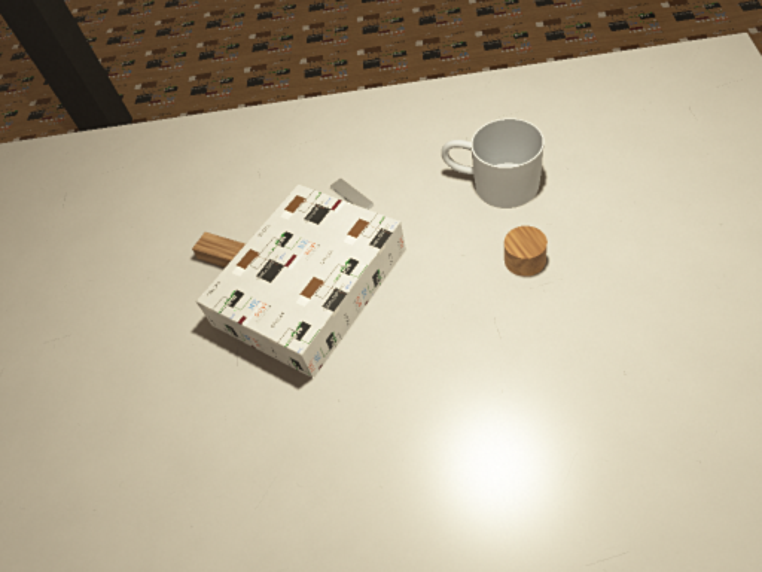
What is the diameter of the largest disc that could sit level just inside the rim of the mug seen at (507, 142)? 3 inches
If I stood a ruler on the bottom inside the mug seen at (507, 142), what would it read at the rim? 3 inches
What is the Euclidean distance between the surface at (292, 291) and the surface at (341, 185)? 8 inches
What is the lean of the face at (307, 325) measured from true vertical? 90°
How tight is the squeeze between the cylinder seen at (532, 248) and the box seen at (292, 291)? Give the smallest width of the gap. 5 inches
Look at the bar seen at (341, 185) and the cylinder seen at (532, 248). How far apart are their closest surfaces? 7 inches
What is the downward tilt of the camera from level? 53°
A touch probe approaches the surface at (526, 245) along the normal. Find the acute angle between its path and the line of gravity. 0°
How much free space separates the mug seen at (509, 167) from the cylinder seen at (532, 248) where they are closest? 2 inches
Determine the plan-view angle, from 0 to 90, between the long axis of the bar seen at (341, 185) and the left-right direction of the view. 49°
